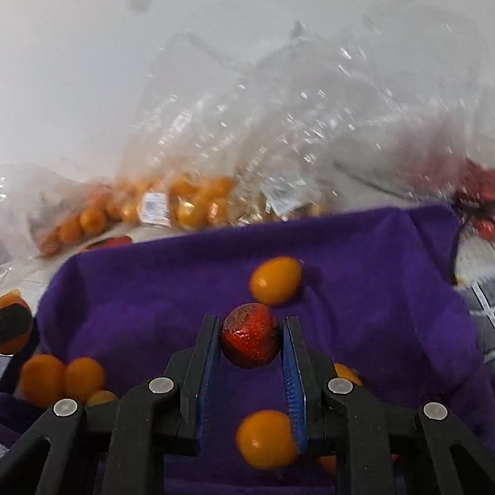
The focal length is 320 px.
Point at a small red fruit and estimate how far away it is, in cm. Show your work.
Pixel: (249, 327)
Edge pixels: (244, 304), (253, 367)
Size in the image = sqrt((253 - 244)^2 + (367 - 304)^2) = 64 px
Actual size ≈ 2.3 cm
Depth = focal length * actual size / size in the image = 320 * 2.3 / 64 = 11.5 cm
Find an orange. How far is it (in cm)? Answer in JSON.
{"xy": [265, 446], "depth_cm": 12.9}
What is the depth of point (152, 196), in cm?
36.6
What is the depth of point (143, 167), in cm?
36.9
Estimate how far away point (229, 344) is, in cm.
10.6
